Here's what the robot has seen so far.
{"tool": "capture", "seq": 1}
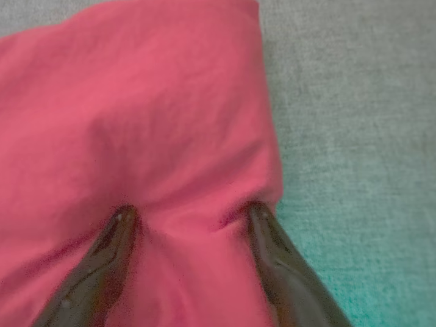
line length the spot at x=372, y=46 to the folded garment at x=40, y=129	0.124 meters
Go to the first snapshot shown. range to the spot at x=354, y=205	0.103 meters
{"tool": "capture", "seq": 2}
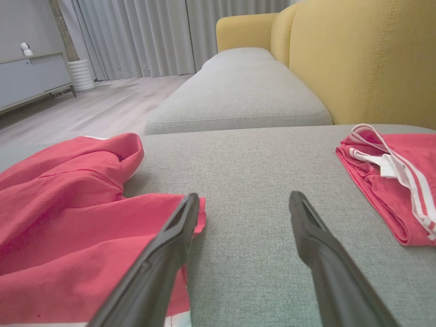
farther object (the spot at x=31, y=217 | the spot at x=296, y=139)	The spot at x=296, y=139
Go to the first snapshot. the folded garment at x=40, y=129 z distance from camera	0.093 meters
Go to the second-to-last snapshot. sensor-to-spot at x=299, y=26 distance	0.130 meters
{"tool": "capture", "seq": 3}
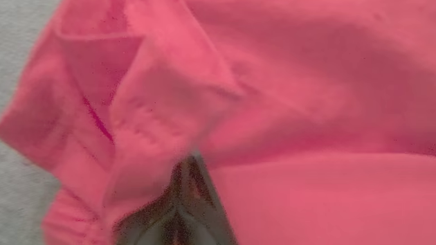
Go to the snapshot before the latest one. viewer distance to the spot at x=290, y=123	0.611 meters
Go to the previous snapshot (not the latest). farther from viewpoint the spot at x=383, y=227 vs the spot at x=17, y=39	The spot at x=17, y=39
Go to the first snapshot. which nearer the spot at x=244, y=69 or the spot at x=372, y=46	The spot at x=244, y=69
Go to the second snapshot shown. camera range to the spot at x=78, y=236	0.190 meters
